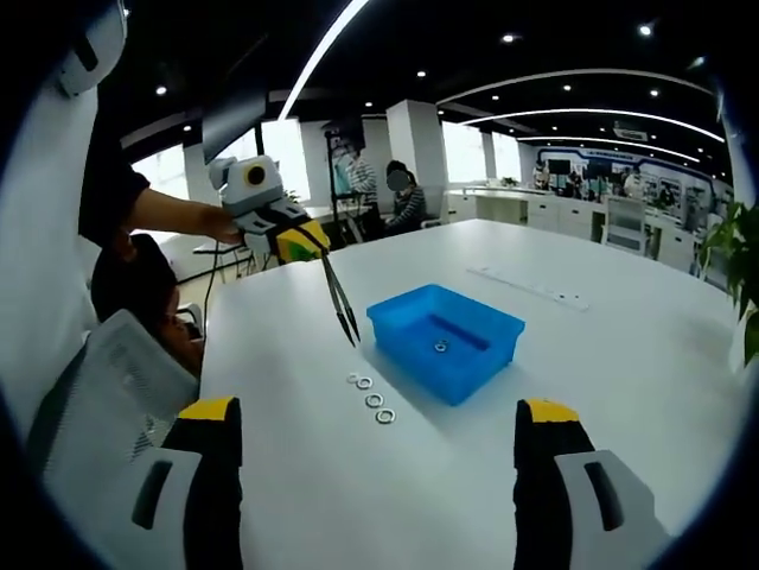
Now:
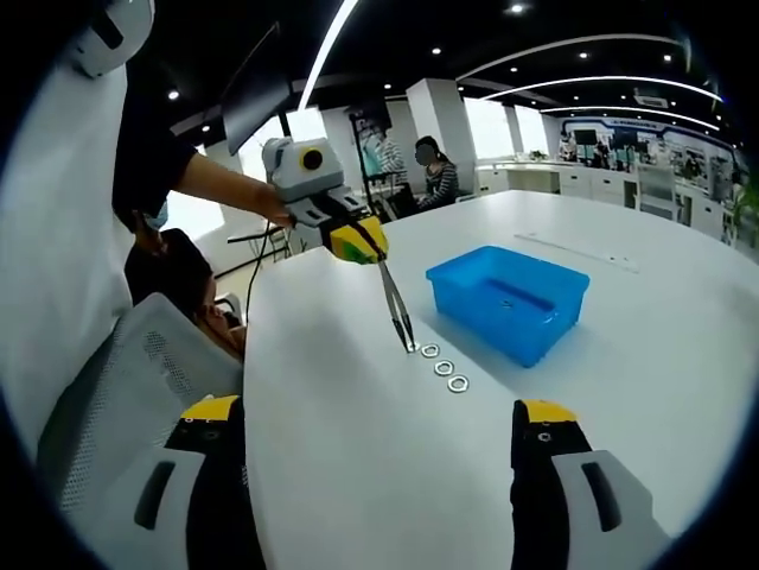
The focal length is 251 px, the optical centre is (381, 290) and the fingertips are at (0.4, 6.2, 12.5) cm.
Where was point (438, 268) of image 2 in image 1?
[378, 307]
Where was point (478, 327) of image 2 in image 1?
[411, 364]
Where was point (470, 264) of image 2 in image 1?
[411, 302]
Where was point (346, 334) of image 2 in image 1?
[290, 361]
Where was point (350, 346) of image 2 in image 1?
[293, 372]
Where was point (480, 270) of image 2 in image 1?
[422, 308]
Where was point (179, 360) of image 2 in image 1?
[143, 373]
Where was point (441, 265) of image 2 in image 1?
[382, 303]
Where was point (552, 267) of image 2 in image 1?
[490, 311]
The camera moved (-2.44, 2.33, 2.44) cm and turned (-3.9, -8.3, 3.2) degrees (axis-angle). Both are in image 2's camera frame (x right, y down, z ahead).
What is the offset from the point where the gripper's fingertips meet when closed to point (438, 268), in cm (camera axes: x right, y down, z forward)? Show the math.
In image 1: (378, 307)
Lens distortion: small
Without the rotation = (378, 307) rotated by (3.9, 8.3, -3.2) degrees = (415, 289)
Shift in x = 415 − 438 = -23 px
Pixels from centre = 415 − 381 = 34 px
Depth = (focal length × move right − pixels from centre × move ahead) ÷ shift = (251 × (-2.44) − 34 × 2.44) ÷ (-23) = (-612.44 − 82.96) ÷ (-23) = -695.4 ÷ (-23) = 30.2 cm
Right of the camera = (x − centre x) × depth ÷ focal length = (438 − 381) × 30.2 ÷ 251 = 6.9 cm
Down from the camera = (y − centre y) × depth ÷ focal length = (268 − 290) × 30.2 ÷ 251 = -2.6 cm
Offset = (right, down, depth) − fingertips = (6.9, -2.6, 30.2) − (0.4, 6.2, 12.5) = (6.5, -8.8, 17.7) cm
Is that point where the fingertips would close? no
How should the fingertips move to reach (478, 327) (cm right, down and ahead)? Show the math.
In image 1: (411, 364)
Lens distortion: too large to triangulate
Depth by eye ≈ 24.6 cm
Right of the camera ≈ 10.2 cm
Down from the camera ≈ 3.9 cm
Offset = (right, down, depth) − fingertips = (10.2, 3.9, 24.6) − (0.4, 6.2, 12.5) = (9.8, -2.3, 12.1) cm
Is that point where the fingertips would close? no
